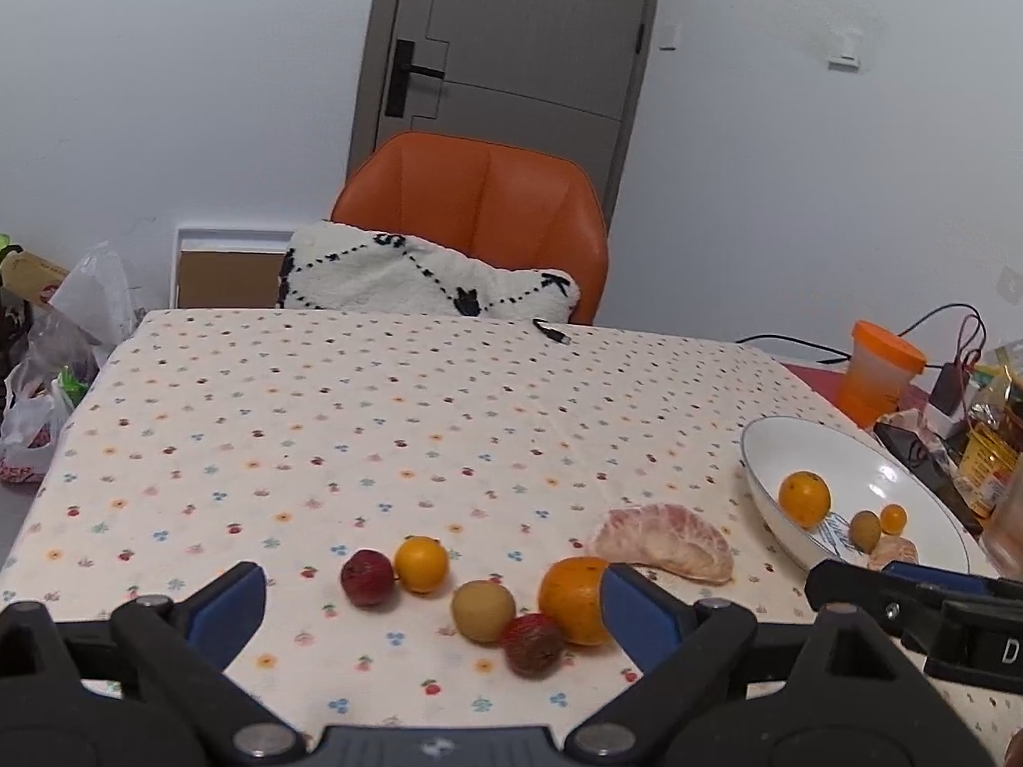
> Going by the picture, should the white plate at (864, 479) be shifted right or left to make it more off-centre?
Right
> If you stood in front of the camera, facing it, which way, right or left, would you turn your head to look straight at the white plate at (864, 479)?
Left
